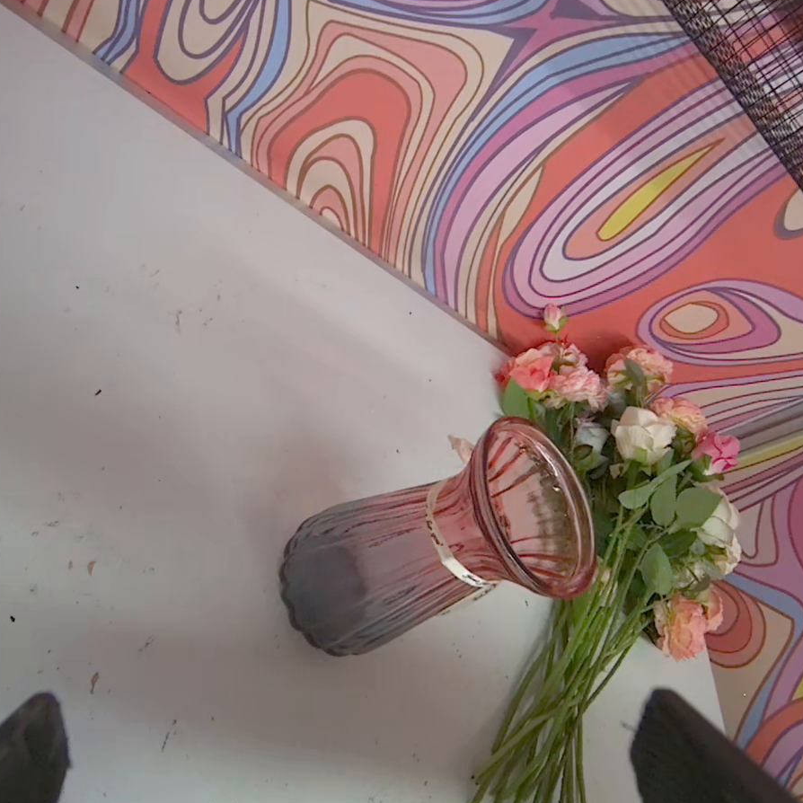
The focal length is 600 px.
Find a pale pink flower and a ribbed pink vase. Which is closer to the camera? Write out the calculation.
Pale pink flower: at (719, 450), depth: about 72.8 cm
Ribbed pink vase: at (384, 559), depth: about 38.7 cm
Depths: 38.7 < 72.8
Closer: ribbed pink vase
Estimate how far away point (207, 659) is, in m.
0.41
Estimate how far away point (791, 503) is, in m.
0.87
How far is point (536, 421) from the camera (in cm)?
75.6
